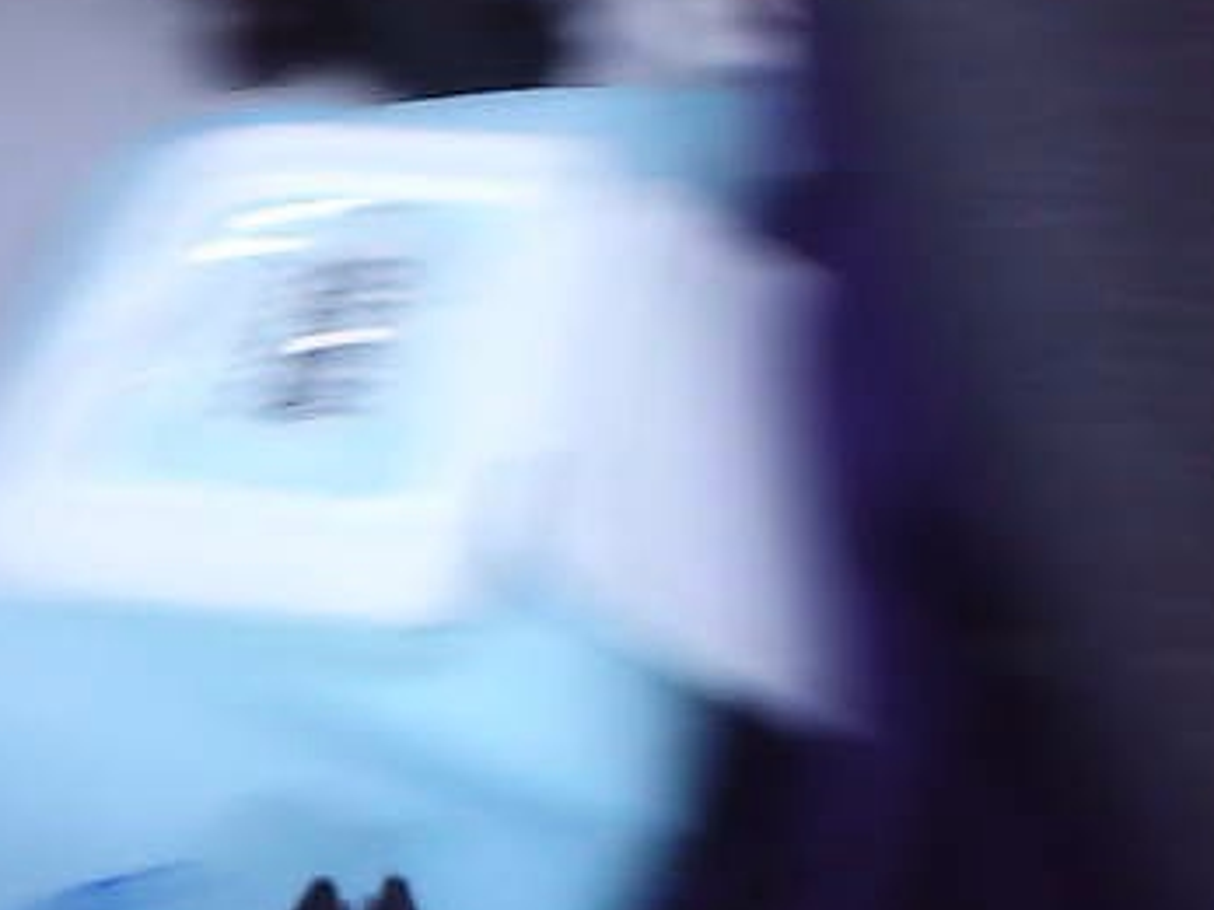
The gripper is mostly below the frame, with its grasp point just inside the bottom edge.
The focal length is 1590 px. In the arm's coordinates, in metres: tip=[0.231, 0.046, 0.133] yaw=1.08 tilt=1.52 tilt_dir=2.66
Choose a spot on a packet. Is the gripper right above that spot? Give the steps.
Packet: pixel (239, 638)
Spot straight below the gripper: below the picture
Error right in the picture ≈ -0.028 m
Error up in the picture ≈ 0.078 m
Picture right, in the arm's axes = (cos(yaw), sin(yaw)) = (cos(1.08), sin(1.08)) = (0.471, 0.882)
Picture up, in the arm's axes = (-sin(yaw), cos(yaw)) = (-0.882, 0.471)
Move = error right · picture right + error up · picture up = -0.028 · (0.471, 0.882) + 0.078 · (-0.882, 0.471) = (-0.082, 0.012) m
Target = tip + move = (0.231, 0.046) + (-0.082, 0.012) = (0.149, 0.058) m
Length of the move = √((-0.082)² + 0.012²) = 0.083 m
Lined up (within 0.02 m)? 0.083 ≥ 0.02, so no
